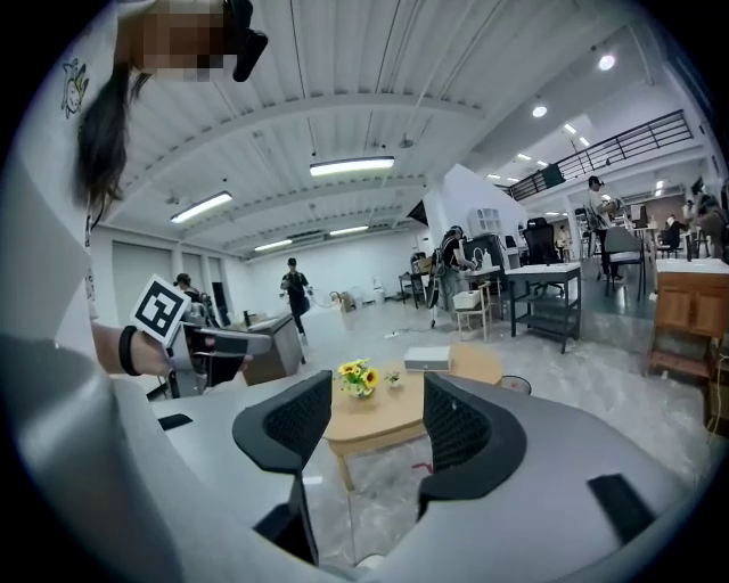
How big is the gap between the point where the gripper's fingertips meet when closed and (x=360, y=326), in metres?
3.632

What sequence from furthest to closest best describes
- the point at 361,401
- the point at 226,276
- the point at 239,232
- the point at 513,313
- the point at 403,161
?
the point at 226,276 → the point at 239,232 → the point at 403,161 → the point at 513,313 → the point at 361,401

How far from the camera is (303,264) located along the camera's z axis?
15.645 feet

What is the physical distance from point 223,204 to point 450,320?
467.9 cm

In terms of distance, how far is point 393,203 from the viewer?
4588 millimetres

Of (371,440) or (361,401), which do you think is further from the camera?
(361,401)

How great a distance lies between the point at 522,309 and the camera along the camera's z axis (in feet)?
6.626

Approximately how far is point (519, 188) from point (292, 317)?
7.776 m

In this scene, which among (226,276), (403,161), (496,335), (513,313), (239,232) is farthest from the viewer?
(226,276)

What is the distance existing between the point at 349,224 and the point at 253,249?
3087 mm

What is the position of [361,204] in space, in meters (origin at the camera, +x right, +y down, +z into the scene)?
(-0.303, -2.291, 4.296)

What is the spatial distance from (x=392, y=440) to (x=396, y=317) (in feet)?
10.756

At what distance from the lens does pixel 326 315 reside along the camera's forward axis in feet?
9.797

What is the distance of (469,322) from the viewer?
2406mm

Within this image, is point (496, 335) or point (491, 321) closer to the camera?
point (496, 335)

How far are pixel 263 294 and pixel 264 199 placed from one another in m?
2.949

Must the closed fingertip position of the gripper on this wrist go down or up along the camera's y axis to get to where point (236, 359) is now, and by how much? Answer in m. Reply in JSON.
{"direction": "down", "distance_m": 0.038}

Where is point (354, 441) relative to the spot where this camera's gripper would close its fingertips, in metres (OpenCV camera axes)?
(-0.061, 0.513, 0.412)

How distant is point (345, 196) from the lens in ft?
12.048

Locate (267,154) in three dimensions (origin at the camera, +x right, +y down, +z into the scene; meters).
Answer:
(-1.431, -1.840, 1.742)

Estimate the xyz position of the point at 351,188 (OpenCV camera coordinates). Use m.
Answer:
(-0.431, -2.030, 3.119)

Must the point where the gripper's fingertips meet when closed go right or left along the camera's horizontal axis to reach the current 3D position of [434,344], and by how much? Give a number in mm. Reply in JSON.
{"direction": "right", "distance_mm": 803}

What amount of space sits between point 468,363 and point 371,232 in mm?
4700

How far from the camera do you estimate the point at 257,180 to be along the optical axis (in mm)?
2211

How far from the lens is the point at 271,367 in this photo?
144.4 centimetres

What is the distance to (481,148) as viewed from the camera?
3.312m

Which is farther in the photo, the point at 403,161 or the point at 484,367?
the point at 403,161
